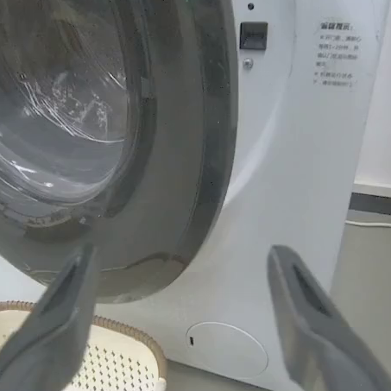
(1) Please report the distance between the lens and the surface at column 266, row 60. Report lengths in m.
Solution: Approximately 0.371m.
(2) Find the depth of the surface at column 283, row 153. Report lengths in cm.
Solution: Looks like 38.7cm.
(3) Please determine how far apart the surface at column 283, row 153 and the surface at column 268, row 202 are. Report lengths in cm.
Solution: Looks like 5.5cm.
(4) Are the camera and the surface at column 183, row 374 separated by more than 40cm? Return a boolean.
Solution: True
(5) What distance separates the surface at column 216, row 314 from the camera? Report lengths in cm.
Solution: I'd estimate 52.8cm.
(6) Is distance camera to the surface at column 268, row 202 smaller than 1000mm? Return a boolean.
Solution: True
